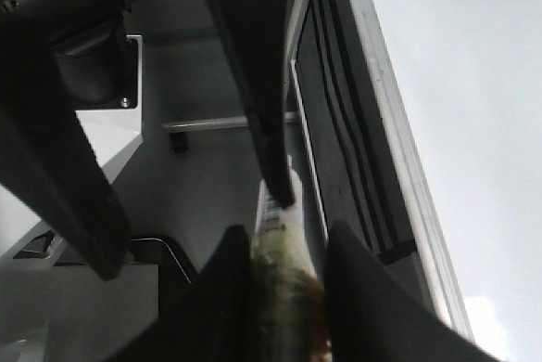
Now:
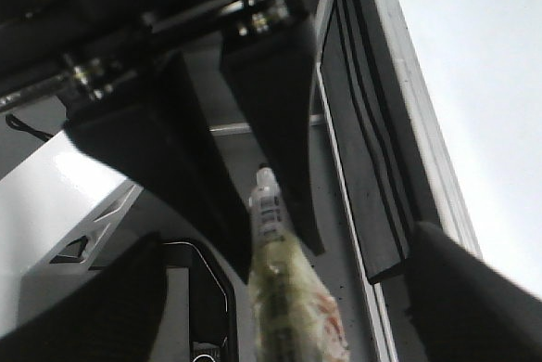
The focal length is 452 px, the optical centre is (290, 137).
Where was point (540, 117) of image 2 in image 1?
[506, 119]
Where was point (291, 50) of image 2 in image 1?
moved
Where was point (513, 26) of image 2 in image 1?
[482, 30]
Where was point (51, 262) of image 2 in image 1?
[15, 257]
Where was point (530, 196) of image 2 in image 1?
[495, 195]
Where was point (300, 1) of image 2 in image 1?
moved
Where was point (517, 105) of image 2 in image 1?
[484, 106]
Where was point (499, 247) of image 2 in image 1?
[465, 244]
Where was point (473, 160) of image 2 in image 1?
[442, 159]
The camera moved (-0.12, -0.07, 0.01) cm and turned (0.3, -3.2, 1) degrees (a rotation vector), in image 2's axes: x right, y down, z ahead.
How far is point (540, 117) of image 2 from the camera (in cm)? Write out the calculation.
In image 1: (506, 119)
Lens distortion: small
Without the rotation = (506, 119) rotated by (-0.3, 3.2, -1) degrees = (537, 117)
Parallax in x = 537 − 540 = -3 px, too small to triangulate
Depth by eye ≈ 31.6 cm
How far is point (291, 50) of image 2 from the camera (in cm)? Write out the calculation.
In image 1: it moved, so can't triangulate
Depth by eye ≈ 9.2 cm
